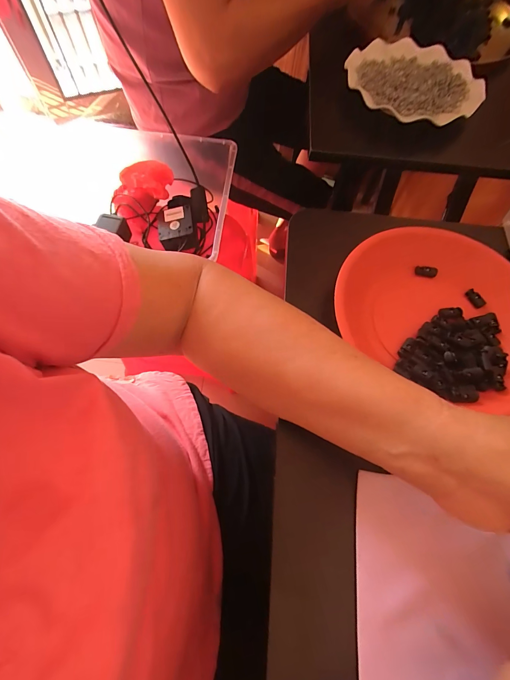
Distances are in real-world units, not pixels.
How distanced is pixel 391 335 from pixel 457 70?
421 mm

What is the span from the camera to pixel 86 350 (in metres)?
0.189

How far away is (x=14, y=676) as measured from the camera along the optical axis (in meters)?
0.132

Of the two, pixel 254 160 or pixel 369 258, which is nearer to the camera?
pixel 369 258

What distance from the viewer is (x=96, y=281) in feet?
0.594

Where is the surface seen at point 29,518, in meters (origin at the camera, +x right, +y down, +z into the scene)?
(-0.105, 0.083, 0.141)

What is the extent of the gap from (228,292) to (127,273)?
0.252 feet

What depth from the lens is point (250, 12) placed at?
16.27 inches

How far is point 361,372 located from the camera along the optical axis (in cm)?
19.6

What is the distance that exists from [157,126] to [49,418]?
68.1 centimetres

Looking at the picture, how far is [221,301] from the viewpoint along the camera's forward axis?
242 millimetres

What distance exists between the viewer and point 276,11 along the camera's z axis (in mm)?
415

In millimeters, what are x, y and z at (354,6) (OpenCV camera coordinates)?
(155, -521, 476)

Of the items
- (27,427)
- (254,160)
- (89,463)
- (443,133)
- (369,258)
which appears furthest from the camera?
(254,160)

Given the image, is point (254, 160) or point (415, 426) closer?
point (415, 426)

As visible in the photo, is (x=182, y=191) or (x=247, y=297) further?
(x=182, y=191)

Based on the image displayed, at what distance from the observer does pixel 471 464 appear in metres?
0.159

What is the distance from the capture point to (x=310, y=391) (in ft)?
0.669

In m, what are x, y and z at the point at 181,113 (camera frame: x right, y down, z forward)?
(-0.147, -0.455, 0.613)

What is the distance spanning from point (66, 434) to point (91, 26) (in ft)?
5.377

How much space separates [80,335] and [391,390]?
18.8 centimetres

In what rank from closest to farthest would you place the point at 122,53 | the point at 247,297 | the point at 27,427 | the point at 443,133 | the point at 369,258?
1. the point at 27,427
2. the point at 247,297
3. the point at 369,258
4. the point at 443,133
5. the point at 122,53

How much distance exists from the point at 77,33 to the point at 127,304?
1.627m
